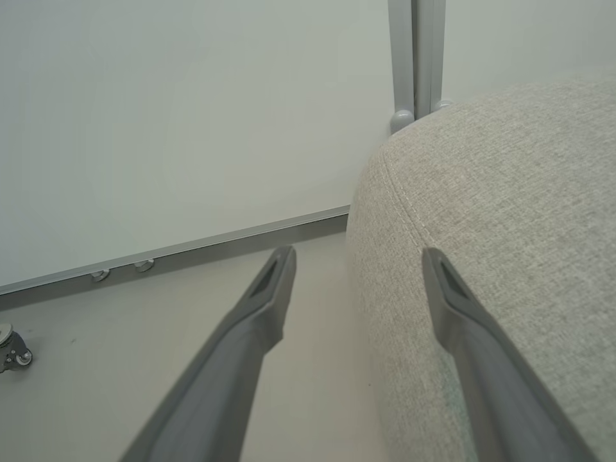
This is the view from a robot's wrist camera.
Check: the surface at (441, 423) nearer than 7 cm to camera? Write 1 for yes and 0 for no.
0
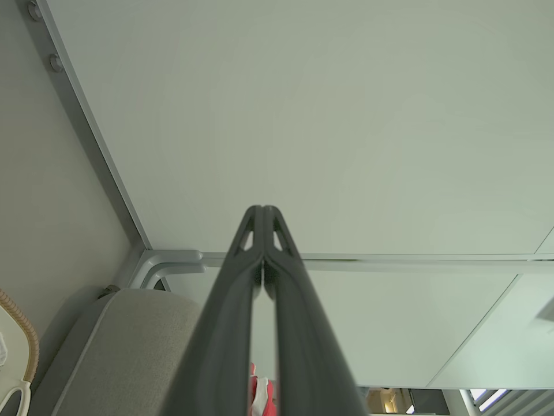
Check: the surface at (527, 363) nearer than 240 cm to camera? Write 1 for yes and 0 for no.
1
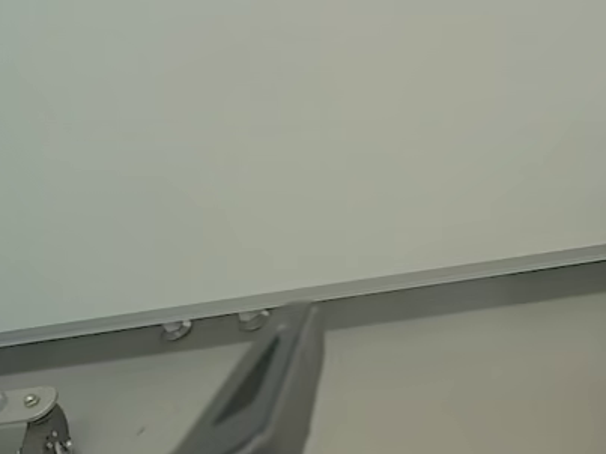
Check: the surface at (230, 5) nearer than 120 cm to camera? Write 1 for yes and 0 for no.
1
